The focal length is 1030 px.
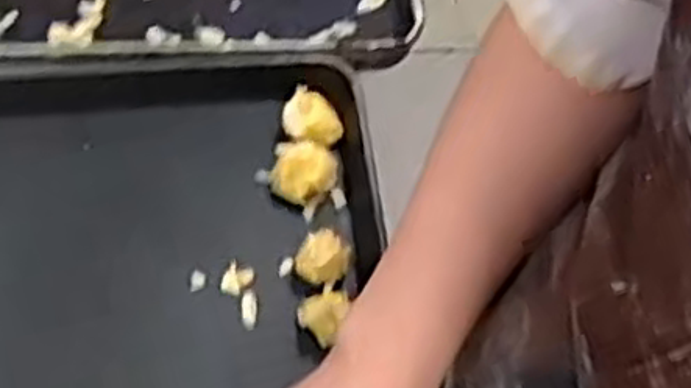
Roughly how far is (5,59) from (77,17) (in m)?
0.061

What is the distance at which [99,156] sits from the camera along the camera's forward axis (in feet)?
2.039

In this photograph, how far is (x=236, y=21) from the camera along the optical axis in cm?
65.8

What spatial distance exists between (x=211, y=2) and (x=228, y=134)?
93 millimetres

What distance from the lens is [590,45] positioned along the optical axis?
1.287ft

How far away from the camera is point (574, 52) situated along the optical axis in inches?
15.65

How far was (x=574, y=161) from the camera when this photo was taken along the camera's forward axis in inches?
16.99

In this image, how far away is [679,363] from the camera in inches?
10.97

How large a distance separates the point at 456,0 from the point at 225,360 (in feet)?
4.045

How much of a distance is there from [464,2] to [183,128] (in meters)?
1.157

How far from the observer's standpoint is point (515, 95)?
0.431 m

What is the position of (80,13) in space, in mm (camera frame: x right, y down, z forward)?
(-170, -115, 658)

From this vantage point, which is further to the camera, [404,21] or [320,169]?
[404,21]

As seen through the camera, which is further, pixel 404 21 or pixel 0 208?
pixel 404 21

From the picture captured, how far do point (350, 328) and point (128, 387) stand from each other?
19.2 cm

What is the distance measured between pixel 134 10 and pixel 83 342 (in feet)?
0.710

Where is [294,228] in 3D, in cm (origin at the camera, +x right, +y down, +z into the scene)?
(-3.2, 2.1, 62.1)

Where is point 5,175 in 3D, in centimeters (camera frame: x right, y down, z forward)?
(-20.4, -1.1, 60.6)

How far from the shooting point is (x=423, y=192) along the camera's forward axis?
0.448 meters

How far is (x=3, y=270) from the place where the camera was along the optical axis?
23.32 inches
